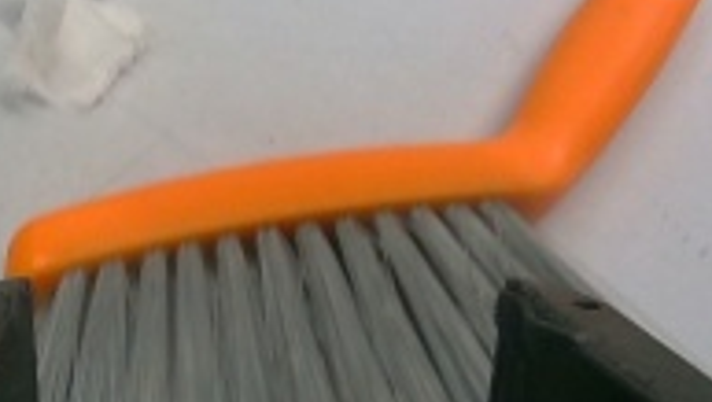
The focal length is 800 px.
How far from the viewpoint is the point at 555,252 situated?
17.4 centimetres

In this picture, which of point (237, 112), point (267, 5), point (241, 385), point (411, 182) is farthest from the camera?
point (267, 5)

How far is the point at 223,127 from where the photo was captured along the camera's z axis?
19.6 centimetres

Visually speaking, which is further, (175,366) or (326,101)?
(326,101)

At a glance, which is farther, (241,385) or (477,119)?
(477,119)

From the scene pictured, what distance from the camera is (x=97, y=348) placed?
0.468 ft

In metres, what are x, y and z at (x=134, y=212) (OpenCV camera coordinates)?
(-0.044, 0.002, 0.156)

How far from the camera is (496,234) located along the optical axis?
0.563 feet

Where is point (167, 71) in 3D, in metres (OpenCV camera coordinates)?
(-0.048, -0.033, 0.203)

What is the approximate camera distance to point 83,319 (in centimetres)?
14.7

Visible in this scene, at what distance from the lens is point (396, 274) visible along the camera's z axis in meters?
0.162

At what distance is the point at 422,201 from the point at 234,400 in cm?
5.8

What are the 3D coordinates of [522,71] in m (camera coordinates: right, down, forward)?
(0.041, -0.032, 0.224)

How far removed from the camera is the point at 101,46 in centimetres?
19.8

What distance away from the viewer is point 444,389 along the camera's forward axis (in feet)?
0.489

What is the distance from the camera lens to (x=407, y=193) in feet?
0.557

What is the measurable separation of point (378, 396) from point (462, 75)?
4.00 inches

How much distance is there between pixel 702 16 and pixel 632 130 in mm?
50

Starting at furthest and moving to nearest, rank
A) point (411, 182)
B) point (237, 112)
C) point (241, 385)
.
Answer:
point (237, 112), point (411, 182), point (241, 385)

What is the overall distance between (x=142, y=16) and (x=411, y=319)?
0.112m

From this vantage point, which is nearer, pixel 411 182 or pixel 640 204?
pixel 411 182

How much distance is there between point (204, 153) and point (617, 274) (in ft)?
0.318
